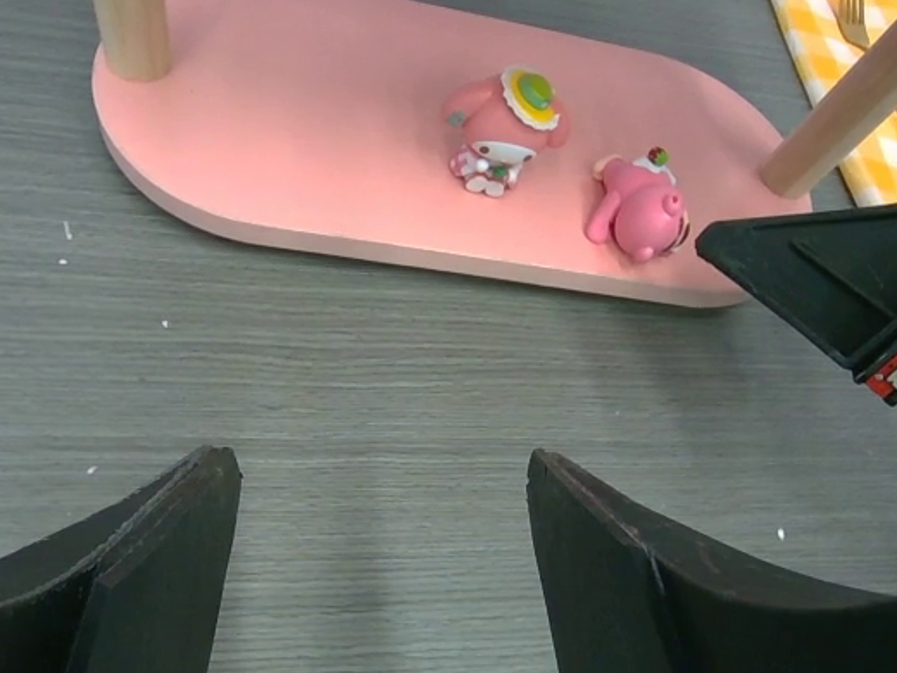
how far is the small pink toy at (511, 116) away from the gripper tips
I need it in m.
0.201

